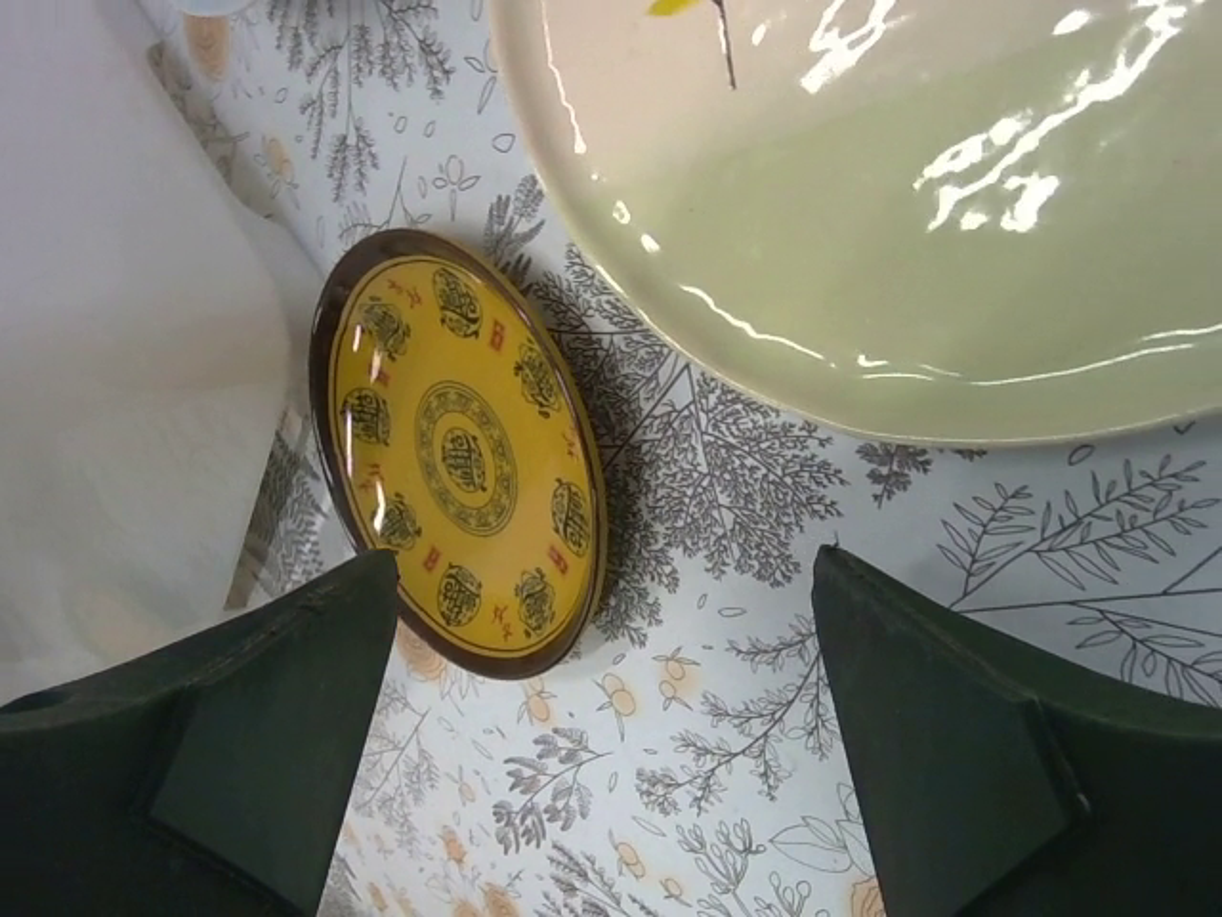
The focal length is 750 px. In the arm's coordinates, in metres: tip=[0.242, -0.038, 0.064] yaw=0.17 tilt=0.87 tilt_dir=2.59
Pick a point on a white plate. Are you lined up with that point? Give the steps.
White plate: pixel (940, 224)
Where the gripper would land if it went straight down: (750, 489)
Gap right in the picture ≈ 0.040 m
Gap up in the picture ≈ 0.064 m
Picture right, in the arm's axes = (cos(yaw), sin(yaw)) = (cos(0.17), sin(0.17)) = (0.986, 0.169)
Picture up, in the arm's axes = (-sin(yaw), cos(yaw)) = (-0.169, 0.986)
Move = gap right × picture right + gap up × picture up = 0.040 × (0.986, 0.169) + 0.064 × (-0.169, 0.986) = (0.029, 0.070) m
New position = tip + move = (0.242, -0.038) + (0.029, 0.070) = (0.271, 0.032) m
Distance to move = √(0.029² + 0.070²) = 0.076 m
Lined up (within 0.02 m)? 0.076 ≥ 0.02, so no
